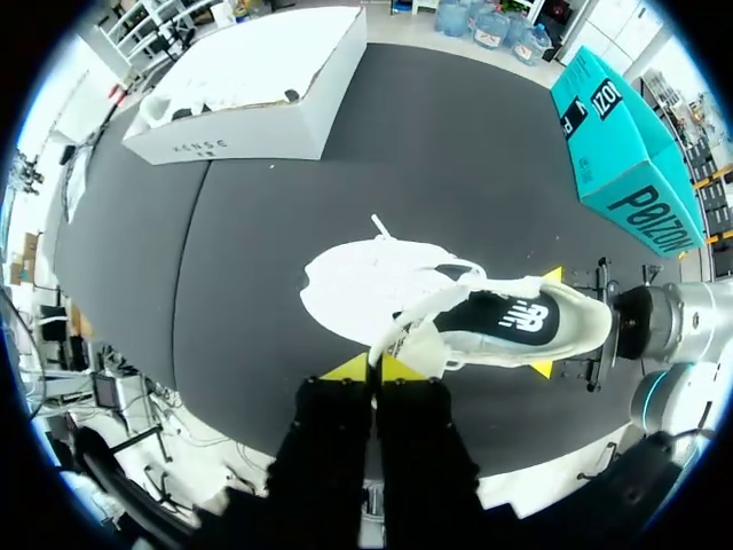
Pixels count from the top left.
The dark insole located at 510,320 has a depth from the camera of 20.5 centimeters.
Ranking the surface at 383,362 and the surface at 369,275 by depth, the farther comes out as the surface at 369,275.
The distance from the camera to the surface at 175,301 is 25.8 centimeters.
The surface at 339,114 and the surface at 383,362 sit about 32.0 centimeters from each other.
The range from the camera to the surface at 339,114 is 28.4 centimeters.
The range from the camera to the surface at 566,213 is 25.7 centimeters.
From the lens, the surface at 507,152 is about 27.1 centimeters away.
